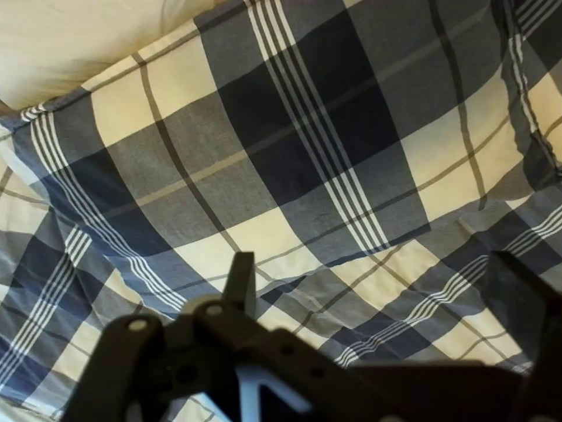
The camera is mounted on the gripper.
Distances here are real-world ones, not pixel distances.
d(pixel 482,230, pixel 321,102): 17.2 inches
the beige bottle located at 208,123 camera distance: not found
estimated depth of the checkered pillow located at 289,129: 19.8 inches
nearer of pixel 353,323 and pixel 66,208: pixel 66,208
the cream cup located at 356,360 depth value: cream cup not visible
